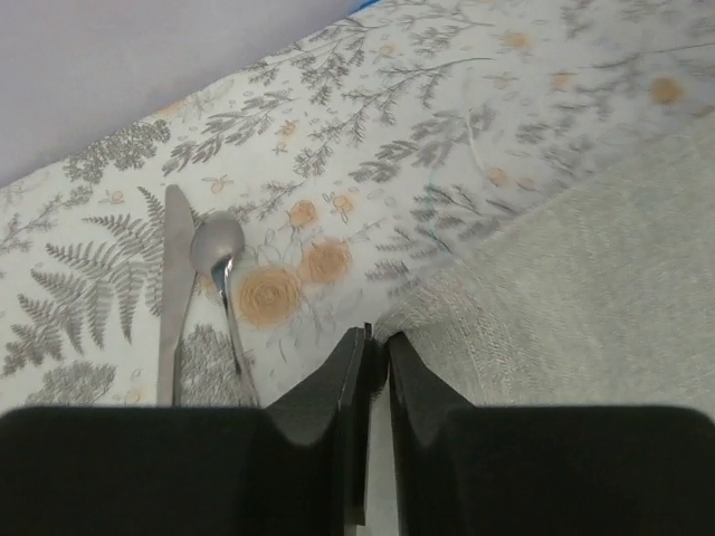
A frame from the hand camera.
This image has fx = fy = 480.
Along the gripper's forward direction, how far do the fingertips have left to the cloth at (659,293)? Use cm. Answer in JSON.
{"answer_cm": 5}
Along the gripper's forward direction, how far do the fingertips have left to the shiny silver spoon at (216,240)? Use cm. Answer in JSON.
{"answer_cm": 13}
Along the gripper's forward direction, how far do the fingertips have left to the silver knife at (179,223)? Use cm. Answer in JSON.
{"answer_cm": 15}
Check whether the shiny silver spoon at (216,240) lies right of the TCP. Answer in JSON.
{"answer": false}
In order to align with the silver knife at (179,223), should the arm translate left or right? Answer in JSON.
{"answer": "left"}
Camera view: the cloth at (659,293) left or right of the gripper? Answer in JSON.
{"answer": "right"}
